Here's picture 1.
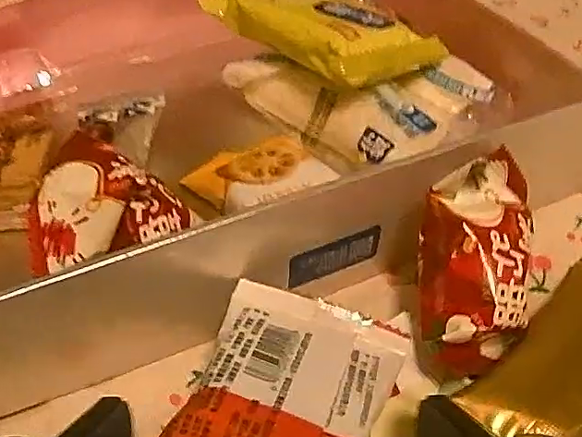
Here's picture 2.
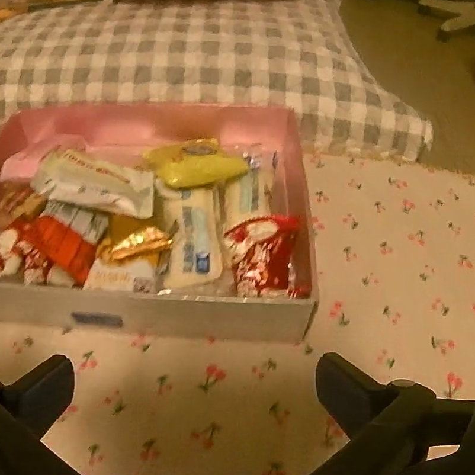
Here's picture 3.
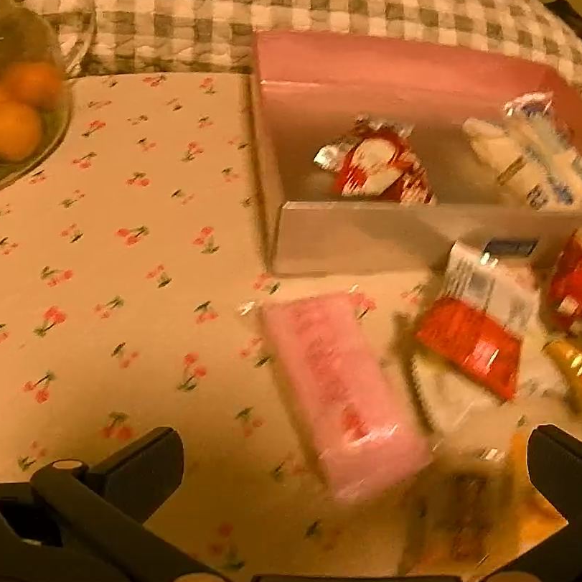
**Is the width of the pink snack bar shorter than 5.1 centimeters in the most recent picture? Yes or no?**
Yes

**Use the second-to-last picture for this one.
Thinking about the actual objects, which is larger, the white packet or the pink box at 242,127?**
pink box

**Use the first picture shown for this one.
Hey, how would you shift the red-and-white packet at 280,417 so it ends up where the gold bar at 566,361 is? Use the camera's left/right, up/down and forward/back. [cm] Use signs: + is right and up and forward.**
[8.2, 0.7, 2.7]

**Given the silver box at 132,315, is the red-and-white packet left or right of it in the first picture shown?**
right

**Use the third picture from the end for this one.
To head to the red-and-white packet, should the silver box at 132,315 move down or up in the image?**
down

